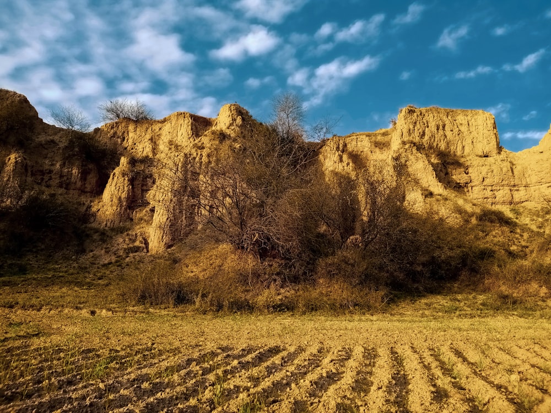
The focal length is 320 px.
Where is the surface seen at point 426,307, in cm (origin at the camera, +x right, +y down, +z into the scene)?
(507, 339, 1067)

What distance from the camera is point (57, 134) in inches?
987

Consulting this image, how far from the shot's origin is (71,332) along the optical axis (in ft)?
20.5

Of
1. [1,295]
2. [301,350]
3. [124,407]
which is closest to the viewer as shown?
[124,407]

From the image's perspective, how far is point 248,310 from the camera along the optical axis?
10.1 m

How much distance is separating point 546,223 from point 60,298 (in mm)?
23359

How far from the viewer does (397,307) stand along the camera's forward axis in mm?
10570

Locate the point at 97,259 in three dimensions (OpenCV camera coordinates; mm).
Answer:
(-10263, 3030, 18312)

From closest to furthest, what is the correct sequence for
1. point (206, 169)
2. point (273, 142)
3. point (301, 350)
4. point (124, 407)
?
point (124, 407)
point (301, 350)
point (206, 169)
point (273, 142)

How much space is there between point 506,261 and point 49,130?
31602 mm

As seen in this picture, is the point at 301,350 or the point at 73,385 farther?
the point at 301,350

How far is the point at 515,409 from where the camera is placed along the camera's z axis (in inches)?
112

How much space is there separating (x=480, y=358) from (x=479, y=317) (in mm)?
5857

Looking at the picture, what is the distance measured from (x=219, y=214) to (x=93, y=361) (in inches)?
385

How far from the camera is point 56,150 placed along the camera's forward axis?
77.5ft

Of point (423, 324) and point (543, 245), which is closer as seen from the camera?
point (423, 324)

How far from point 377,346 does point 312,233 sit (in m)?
8.01

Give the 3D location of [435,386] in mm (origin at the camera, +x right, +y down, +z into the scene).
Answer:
(1740, 1962, 3469)

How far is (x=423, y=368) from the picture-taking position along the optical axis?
4.02m

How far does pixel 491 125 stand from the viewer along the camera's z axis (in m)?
22.4

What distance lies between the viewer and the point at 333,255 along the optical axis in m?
12.8

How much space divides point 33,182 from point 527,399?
26111 millimetres
